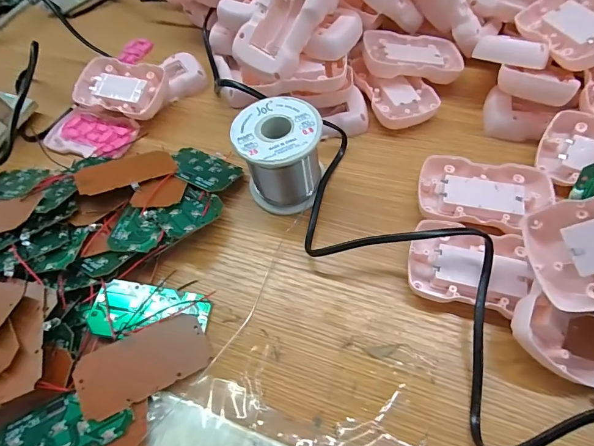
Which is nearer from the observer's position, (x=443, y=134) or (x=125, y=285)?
(x=125, y=285)

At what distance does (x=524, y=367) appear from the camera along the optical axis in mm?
219

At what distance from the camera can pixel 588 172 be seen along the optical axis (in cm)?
20.3

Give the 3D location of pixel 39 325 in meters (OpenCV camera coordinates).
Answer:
(-0.158, 0.063, 0.235)

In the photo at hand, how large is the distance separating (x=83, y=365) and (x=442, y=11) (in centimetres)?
39.0

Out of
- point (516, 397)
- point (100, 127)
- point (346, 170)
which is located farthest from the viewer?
point (100, 127)

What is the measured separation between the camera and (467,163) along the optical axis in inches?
10.89

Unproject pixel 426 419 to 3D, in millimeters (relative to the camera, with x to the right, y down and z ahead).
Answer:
(73, 110, 211)

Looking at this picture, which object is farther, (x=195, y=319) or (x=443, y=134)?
(x=443, y=134)

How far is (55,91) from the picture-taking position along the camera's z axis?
44.3 centimetres

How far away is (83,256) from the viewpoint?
270 mm

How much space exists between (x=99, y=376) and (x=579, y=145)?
35.5 cm

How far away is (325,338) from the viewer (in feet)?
0.79

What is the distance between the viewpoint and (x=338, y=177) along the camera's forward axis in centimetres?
30.3

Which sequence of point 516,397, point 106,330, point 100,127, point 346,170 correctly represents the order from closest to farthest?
point 516,397 < point 106,330 < point 346,170 < point 100,127

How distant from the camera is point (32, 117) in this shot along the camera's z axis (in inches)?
15.20

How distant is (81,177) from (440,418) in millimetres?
303

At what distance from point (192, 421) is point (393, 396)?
118 millimetres

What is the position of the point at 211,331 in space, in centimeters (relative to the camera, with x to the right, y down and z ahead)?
(-5.7, 7.2, 25.1)

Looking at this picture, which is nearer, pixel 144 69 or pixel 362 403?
pixel 362 403

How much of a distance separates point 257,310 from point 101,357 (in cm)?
9.7

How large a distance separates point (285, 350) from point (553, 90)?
0.26m

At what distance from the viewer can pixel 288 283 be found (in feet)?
0.86
